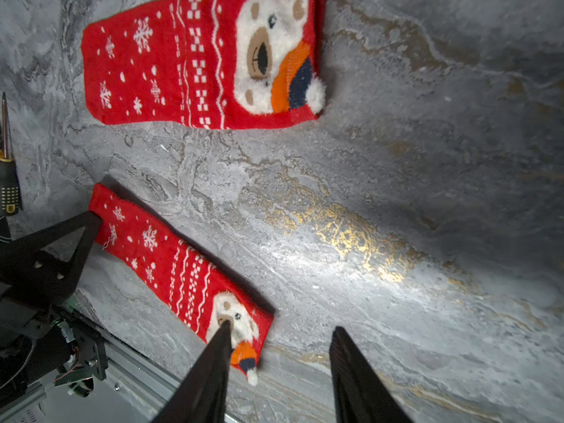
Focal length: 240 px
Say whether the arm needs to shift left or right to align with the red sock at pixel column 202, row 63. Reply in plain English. From what I can see, left.
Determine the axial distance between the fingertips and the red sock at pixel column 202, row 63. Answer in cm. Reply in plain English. Looks like 11.9 cm.
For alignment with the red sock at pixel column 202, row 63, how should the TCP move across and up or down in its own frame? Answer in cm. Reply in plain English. You'd move 5.6 cm left and 9.8 cm up.
